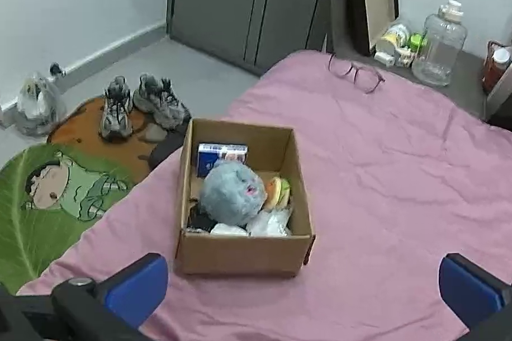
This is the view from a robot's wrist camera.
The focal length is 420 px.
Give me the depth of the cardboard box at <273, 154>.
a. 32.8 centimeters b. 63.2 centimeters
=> b
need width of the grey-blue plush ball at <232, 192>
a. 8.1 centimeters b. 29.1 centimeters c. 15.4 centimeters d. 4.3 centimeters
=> a
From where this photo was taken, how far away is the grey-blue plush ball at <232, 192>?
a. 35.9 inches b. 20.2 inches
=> b
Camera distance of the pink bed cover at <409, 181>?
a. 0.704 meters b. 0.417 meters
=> a
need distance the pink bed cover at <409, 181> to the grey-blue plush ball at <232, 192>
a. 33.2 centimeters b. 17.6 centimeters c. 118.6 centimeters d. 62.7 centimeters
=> a
